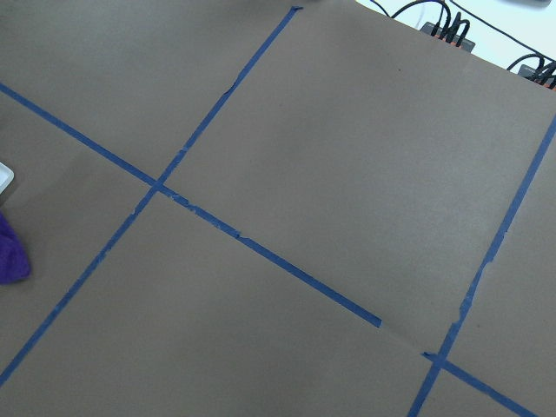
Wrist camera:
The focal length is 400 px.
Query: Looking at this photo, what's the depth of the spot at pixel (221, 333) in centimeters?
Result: 45.6 cm
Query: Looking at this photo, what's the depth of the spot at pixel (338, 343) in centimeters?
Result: 44.8 cm
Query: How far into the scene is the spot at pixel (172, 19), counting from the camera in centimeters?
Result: 61.7 cm
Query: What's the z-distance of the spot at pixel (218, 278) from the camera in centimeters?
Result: 47.7 cm
